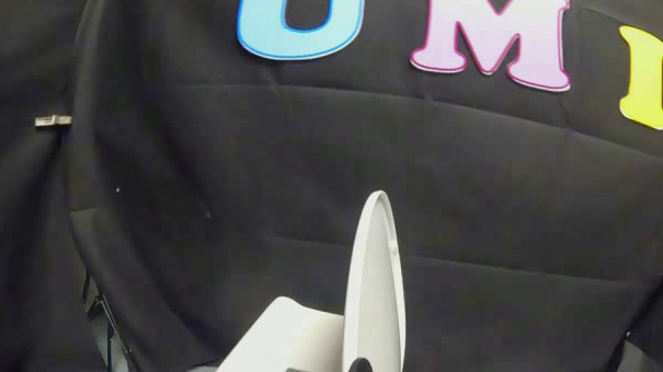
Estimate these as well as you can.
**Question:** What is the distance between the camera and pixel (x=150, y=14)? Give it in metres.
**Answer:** 0.790 m

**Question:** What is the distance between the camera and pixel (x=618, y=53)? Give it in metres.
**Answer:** 0.598 m

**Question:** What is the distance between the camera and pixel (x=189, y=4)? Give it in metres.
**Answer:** 0.778 m

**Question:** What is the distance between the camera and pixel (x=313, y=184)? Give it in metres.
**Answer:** 0.845 m

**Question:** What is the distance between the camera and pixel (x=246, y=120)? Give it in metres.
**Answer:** 0.837 m

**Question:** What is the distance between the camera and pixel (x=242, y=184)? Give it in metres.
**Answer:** 0.881 m

